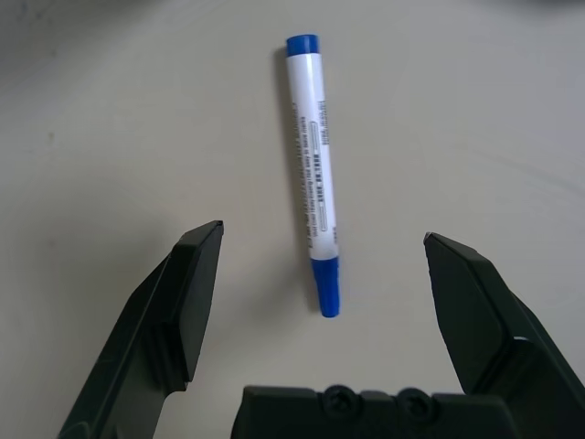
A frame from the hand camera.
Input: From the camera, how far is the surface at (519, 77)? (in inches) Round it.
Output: 6in
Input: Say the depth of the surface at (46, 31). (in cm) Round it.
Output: 16cm
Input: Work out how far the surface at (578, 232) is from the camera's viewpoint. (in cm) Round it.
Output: 18cm
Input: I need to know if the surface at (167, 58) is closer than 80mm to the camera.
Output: no
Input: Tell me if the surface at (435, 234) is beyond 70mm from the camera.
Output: yes
